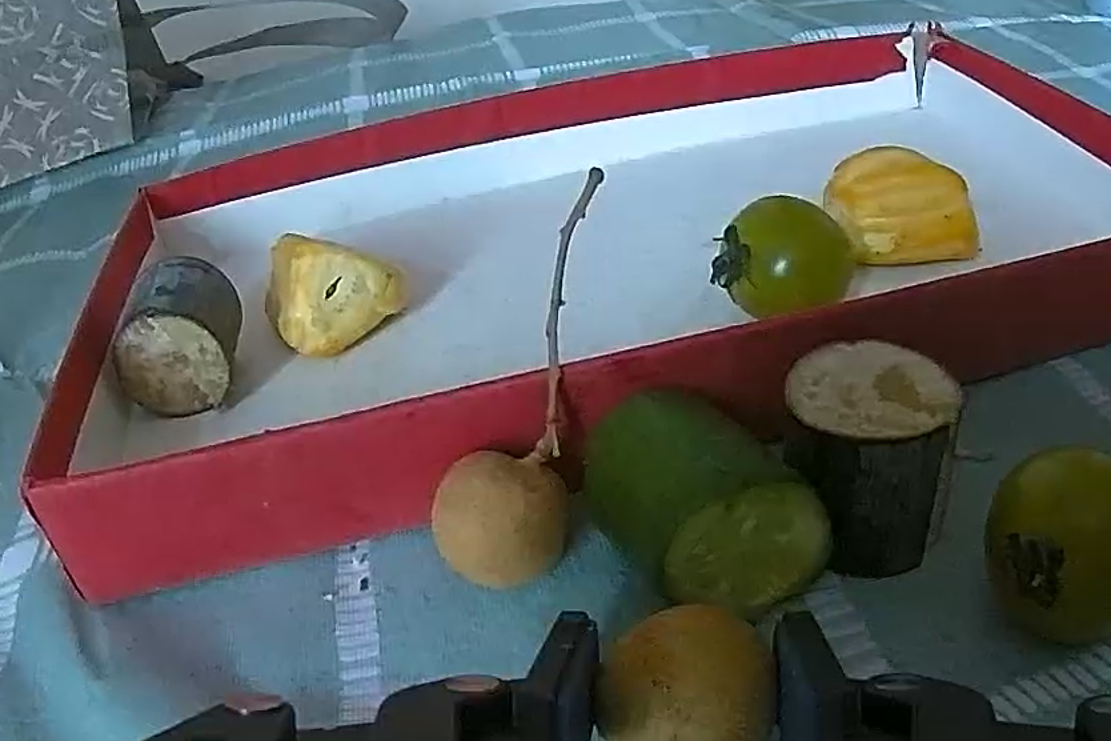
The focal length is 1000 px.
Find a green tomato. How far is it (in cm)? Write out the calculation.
Position in the image: (786, 253)
Endpoints: (739, 306), (829, 216)
Size in pixels = √((829 - 739)² + (306 - 216)²) = 127 px
Actual size ≈ 3.4 cm
Distance = focal length · actual size / size in pixels = 1000 · 3.4 / 127 = 26.8 cm
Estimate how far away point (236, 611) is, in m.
0.191
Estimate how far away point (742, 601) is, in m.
0.177
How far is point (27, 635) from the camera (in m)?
0.185
